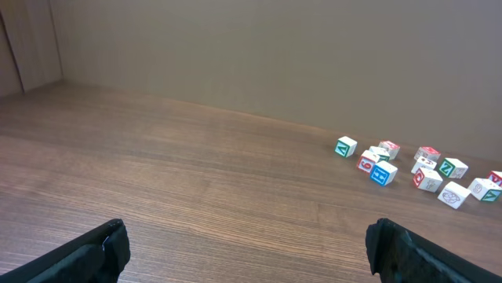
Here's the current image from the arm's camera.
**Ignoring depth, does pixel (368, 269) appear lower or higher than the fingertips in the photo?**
lower

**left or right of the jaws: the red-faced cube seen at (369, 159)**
right

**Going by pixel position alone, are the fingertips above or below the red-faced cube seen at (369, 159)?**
below

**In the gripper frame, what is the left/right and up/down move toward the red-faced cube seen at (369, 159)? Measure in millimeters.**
right: 218 / down: 165

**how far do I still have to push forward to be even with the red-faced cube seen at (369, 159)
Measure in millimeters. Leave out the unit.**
339

